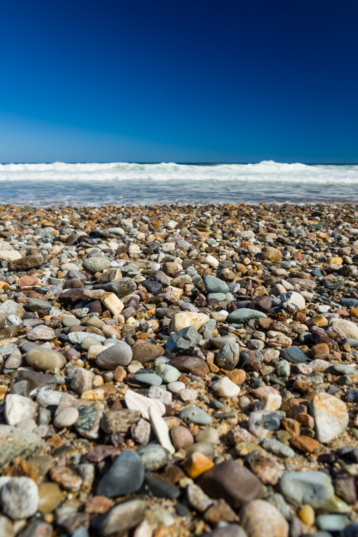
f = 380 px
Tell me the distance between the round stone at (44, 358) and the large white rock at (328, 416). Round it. about 36 centimeters
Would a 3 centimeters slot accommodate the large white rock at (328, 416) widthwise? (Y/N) N
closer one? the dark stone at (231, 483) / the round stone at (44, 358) the dark stone
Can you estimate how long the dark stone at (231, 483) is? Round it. about 6 centimeters
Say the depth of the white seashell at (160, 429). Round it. about 39 centimeters
